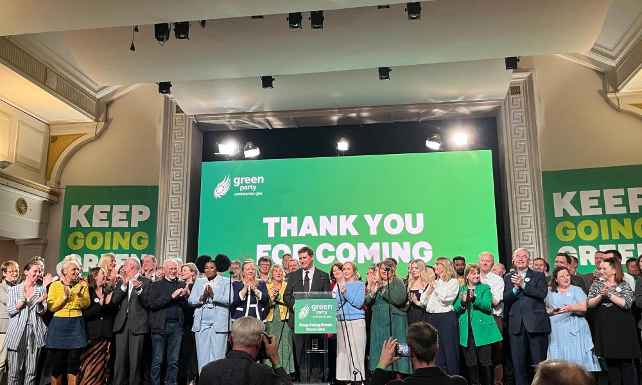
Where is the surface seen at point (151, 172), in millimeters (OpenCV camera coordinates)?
(-2967, -343, 9469)

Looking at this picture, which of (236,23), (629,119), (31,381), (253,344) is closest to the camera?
(253,344)

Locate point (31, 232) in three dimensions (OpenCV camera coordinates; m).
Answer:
(-4.84, 0.67, 9.01)

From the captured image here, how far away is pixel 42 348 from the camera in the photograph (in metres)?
5.50

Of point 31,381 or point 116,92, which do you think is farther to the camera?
point 116,92

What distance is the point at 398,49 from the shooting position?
22.8 ft

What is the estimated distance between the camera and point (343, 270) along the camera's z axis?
545 cm

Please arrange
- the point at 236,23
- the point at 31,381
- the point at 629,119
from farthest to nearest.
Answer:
1. the point at 629,119
2. the point at 236,23
3. the point at 31,381

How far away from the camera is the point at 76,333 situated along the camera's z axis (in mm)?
5113

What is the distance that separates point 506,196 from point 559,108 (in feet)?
5.46

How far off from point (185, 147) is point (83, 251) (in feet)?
8.08

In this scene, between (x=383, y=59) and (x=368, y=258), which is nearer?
(x=383, y=59)

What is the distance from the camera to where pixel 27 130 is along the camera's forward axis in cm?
916

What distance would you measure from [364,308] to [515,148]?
454cm

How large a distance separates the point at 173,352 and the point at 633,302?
14.5ft

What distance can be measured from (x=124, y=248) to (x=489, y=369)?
648cm

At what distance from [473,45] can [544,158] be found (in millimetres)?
2824

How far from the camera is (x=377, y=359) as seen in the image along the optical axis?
514 cm

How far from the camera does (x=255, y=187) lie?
29.6ft

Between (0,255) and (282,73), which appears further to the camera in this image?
(0,255)

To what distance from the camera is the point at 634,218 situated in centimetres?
804

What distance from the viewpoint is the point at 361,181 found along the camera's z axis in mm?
8898

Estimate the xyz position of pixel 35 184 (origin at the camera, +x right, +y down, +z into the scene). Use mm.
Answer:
(-4737, -133, 8961)
